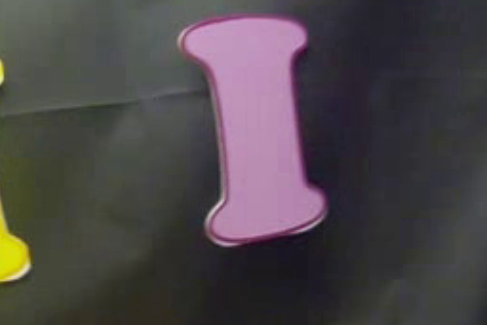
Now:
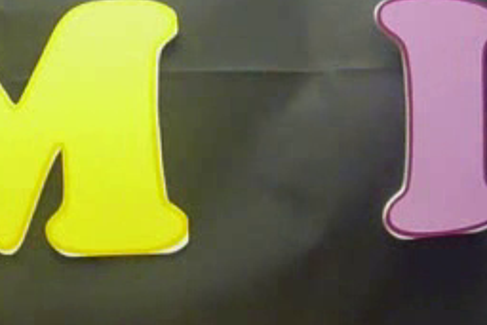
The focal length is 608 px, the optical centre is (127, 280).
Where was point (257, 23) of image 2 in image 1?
[79, 61]
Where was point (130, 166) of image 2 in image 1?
out of view
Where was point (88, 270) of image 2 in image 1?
out of view
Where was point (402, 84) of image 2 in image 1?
[212, 105]
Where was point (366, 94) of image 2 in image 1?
[180, 117]
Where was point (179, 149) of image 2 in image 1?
[14, 185]
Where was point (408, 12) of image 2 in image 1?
[212, 36]
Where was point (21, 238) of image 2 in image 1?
out of view
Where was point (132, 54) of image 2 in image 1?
out of view
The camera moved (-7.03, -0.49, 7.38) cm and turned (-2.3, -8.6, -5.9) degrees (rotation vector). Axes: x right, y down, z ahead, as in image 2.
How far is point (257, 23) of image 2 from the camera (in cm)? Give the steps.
Match in image 1: (79, 61)
Lens distortion: too large to triangulate
Depth by eye ≈ 60.7 cm
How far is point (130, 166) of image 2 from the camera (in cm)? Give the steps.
Match in image 1: out of view, so can't triangulate
Depth by eye ≈ 63.6 cm
